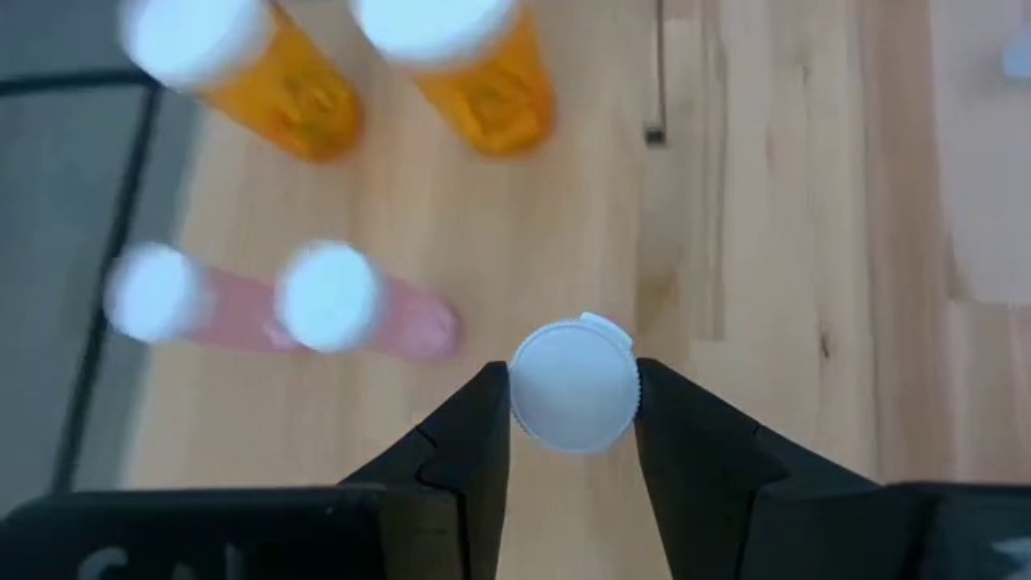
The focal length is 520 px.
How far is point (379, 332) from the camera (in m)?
0.134
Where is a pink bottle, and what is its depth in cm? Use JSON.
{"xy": [348, 306], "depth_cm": 12.6}
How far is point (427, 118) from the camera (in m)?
0.202
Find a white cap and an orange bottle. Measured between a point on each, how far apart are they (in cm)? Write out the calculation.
White cap: at (574, 379), depth ~ 9.6 cm
Orange bottle: at (459, 42), depth ~ 13.0 cm
Difference across the image ~ 8.3 cm
Depth difference = 13.0 - 9.6 = 3.4 cm
Distance = sqrt(difference across the image**2 + depth difference**2) = sqrt(8.3**2 + 3.4**2) = 9.0 cm
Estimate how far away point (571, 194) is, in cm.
18.2
